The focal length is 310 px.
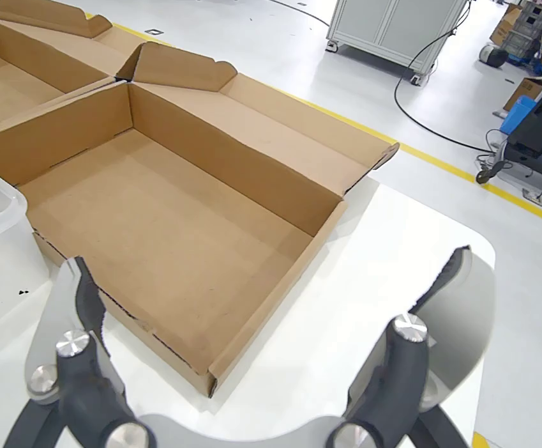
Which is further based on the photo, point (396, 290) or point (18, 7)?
point (18, 7)

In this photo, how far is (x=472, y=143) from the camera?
2.077 m

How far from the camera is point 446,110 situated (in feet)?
7.816

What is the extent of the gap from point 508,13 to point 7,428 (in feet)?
18.844

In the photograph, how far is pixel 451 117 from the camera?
2301 millimetres

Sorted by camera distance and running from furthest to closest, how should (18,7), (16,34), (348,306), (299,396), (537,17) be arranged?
(537,17) > (18,7) > (16,34) > (348,306) > (299,396)

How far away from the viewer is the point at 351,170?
44.5 cm

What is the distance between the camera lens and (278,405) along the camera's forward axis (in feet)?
0.808

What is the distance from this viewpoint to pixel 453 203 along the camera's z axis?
5.112 feet

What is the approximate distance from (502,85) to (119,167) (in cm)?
398.7

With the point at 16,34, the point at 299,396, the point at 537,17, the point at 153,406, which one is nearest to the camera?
the point at 153,406

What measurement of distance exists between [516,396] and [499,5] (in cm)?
702.1

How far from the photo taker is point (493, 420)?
852 mm

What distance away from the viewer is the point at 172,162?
1.343 ft

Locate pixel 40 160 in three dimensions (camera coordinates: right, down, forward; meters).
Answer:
(-0.273, -0.075, 0.345)

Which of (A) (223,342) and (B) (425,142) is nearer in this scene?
(A) (223,342)

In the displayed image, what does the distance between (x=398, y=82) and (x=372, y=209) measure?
2.599m

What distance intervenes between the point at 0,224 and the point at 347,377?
0.302 m

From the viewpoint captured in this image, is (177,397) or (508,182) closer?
(177,397)

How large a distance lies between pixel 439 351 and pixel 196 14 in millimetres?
3502

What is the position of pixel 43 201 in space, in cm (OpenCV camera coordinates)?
(-25.7, -2.5, 32.7)

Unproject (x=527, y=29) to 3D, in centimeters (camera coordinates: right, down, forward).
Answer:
(311.1, -236.5, 365.6)

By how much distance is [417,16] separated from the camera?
7.763 feet
